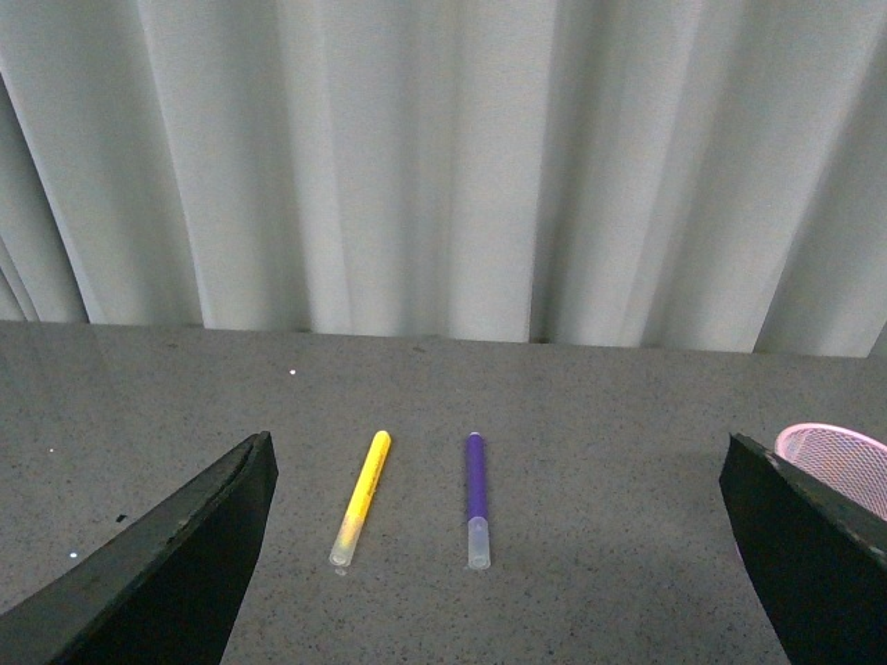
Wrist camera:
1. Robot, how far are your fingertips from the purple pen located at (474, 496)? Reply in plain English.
I estimate 35.5 centimetres.
